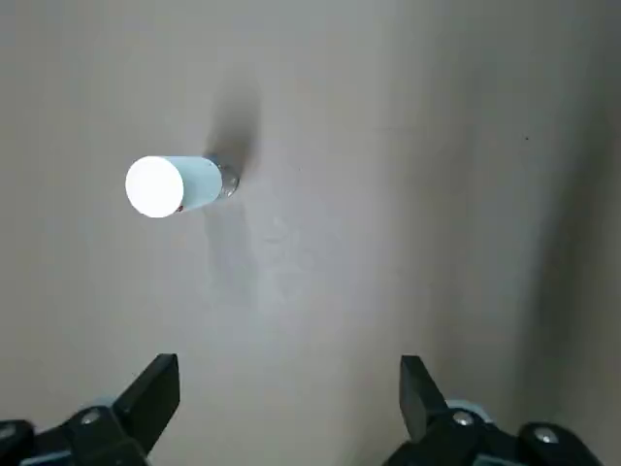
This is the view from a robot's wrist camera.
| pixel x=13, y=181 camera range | 0.565 m |
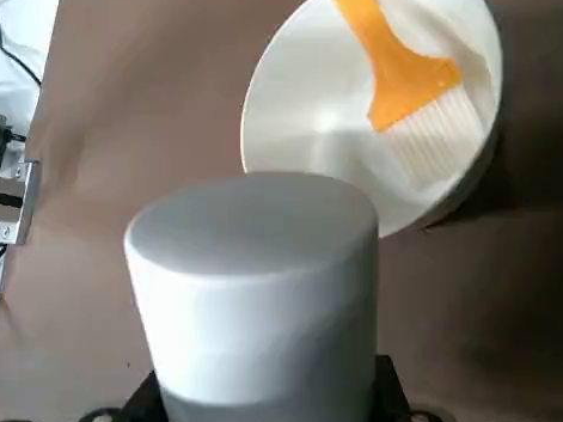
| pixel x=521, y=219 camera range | 0.180 m |
